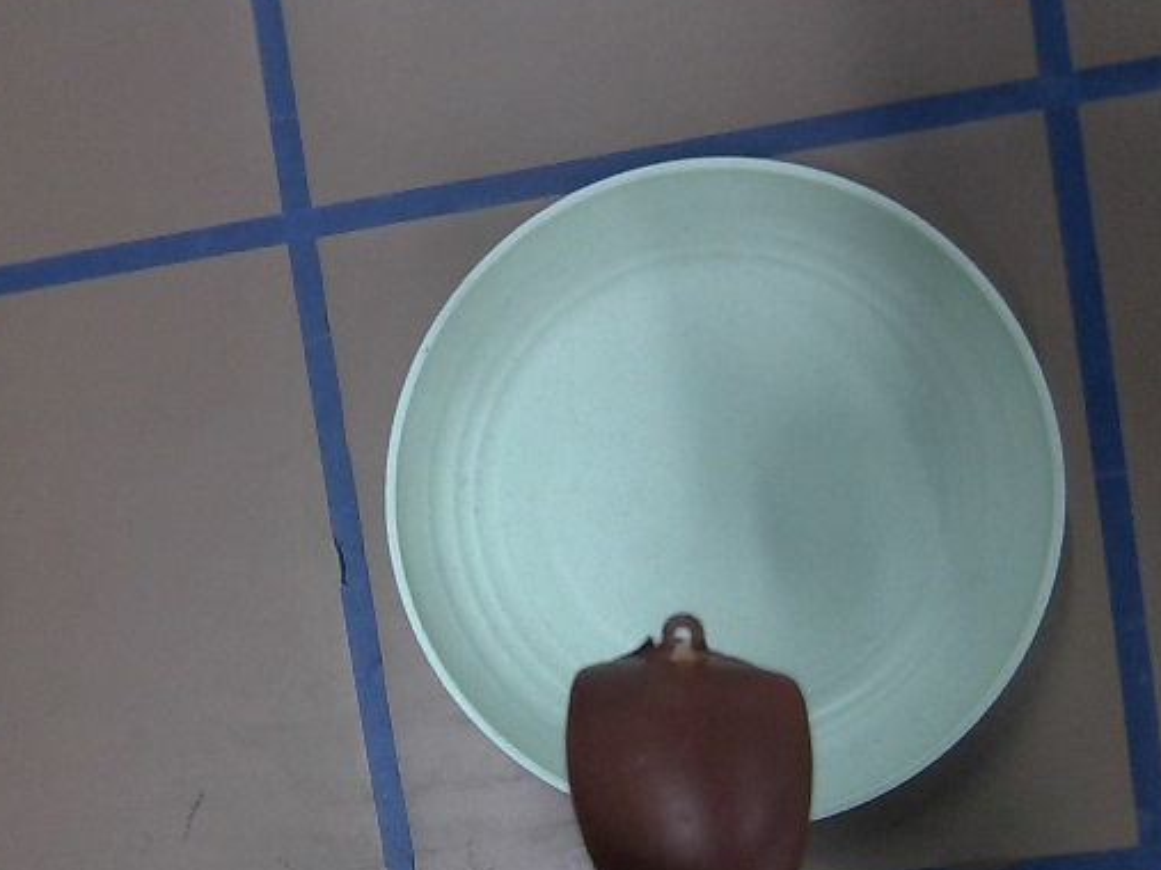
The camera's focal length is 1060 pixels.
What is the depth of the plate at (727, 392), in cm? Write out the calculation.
Actual size ≈ 20.0 cm
Edge pixels: (390, 444), (1064, 518)
Size in the image = √((1064 - 390)² + (518 - 444)²) = 678 px
Depth = focal length × actual size / size in the image = 1060 × 20.0 / 678 = 31.3 cm
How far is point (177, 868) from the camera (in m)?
0.36
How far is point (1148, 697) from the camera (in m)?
0.33
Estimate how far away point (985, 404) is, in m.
0.32
